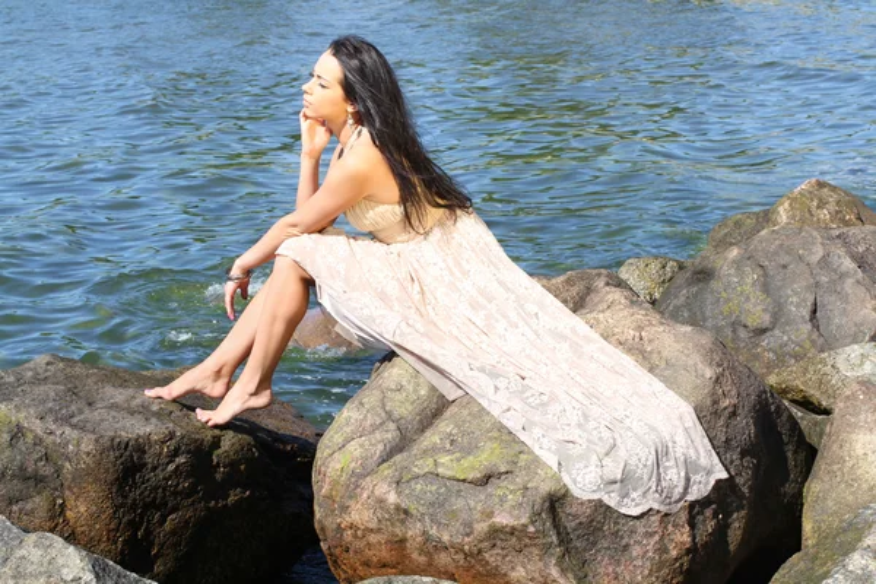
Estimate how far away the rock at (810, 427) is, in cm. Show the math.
Edges: (784, 402), (830, 418)
Actual size: about 22.4 cm
Size in pixels = sqrt((830 - 784)^2 + (418 - 402)^2) = 49 px
Focal length: about 1360 px
Distance = focal length * actual size / size in pixels = 1360 * 22.4 / 49 = 621.7 cm
